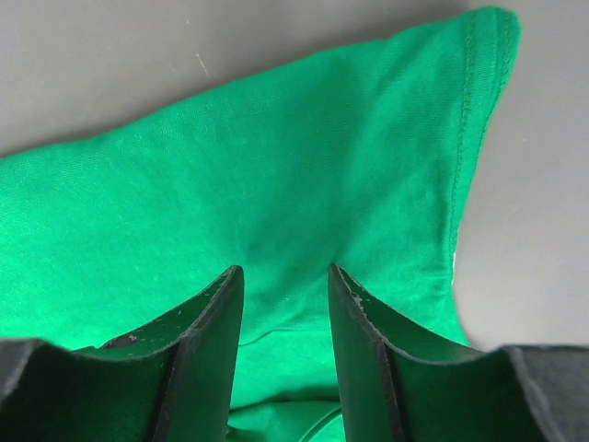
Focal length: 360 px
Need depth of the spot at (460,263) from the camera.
6 inches
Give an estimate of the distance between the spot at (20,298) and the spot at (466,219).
8 inches
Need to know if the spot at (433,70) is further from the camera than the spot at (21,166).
no
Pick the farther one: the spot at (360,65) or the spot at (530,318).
the spot at (530,318)
